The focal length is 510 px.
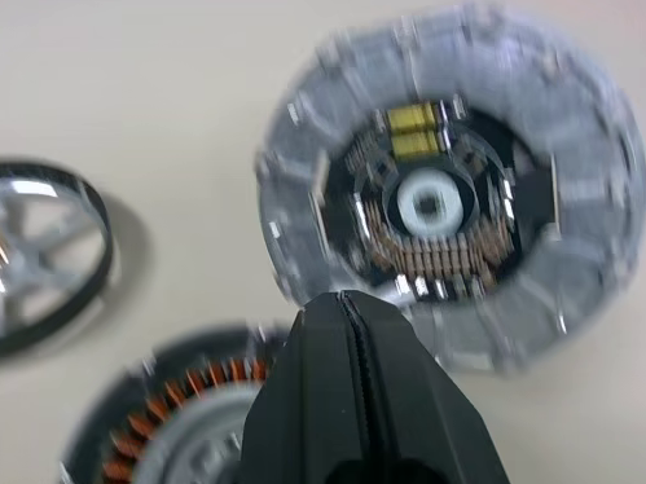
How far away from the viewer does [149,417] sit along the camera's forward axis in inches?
5.14

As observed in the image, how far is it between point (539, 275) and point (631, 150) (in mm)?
33

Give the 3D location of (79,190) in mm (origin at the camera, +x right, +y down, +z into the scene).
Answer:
(-94, -20, 190)

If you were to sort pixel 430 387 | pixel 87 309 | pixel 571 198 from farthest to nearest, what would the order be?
pixel 87 309 > pixel 571 198 > pixel 430 387

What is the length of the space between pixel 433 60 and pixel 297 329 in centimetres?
7.4

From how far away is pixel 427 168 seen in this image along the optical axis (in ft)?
0.43

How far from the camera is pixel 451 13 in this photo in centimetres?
11.6

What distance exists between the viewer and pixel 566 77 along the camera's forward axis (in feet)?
0.37

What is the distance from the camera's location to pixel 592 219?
11.9 centimetres

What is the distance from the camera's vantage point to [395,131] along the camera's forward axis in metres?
0.13

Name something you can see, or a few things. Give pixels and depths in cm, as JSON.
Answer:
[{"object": "lid", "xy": [456, 181], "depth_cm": 12.9}]

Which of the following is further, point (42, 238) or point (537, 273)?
point (42, 238)

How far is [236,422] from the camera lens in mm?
134

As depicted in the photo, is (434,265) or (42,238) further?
(42,238)

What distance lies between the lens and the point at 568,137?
0.381 ft

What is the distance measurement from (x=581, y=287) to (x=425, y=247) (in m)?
0.04

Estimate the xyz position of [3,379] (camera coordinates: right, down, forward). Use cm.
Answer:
(-10.1, 4.4, 15.3)

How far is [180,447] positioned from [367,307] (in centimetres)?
7.3
